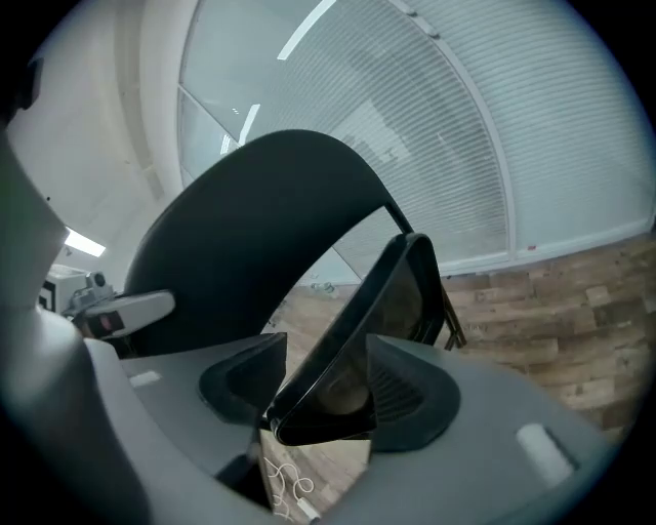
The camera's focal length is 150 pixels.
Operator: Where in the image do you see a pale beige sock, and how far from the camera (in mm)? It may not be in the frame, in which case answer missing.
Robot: missing
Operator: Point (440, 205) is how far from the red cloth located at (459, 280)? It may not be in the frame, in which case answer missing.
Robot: missing
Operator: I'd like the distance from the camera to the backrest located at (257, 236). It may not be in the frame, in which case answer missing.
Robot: The estimated depth of the backrest located at (257, 236) from the camera is 183 mm.
